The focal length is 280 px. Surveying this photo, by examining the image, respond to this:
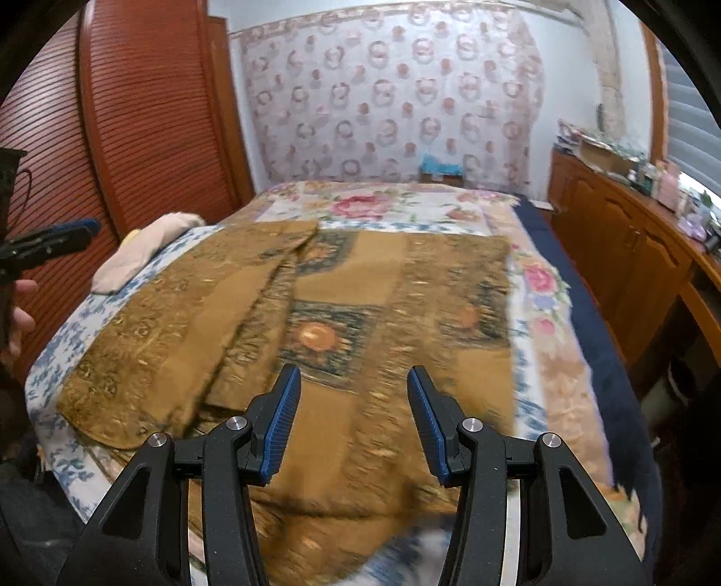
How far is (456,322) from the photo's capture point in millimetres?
220

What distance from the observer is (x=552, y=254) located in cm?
79.0

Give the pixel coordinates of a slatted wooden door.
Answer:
(144, 113)

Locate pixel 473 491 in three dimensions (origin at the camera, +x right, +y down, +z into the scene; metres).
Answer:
(0.028, 0.045, 0.050)

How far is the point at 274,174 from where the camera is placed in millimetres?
2215

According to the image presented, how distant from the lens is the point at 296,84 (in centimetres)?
165.3

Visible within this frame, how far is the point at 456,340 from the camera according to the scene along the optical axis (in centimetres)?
20.4

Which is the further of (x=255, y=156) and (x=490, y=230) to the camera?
(x=255, y=156)

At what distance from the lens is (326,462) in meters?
0.143

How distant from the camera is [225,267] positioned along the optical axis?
296 millimetres

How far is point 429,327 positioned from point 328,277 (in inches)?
4.79

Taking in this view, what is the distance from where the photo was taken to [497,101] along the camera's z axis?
1384 millimetres

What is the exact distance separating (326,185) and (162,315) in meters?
1.379

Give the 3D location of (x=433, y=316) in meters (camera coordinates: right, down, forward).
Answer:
(0.068, 0.015, 0.231)

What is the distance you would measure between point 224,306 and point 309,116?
2.146m

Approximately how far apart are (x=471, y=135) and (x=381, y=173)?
0.764 metres

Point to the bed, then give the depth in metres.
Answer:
(388, 205), 1.189 metres
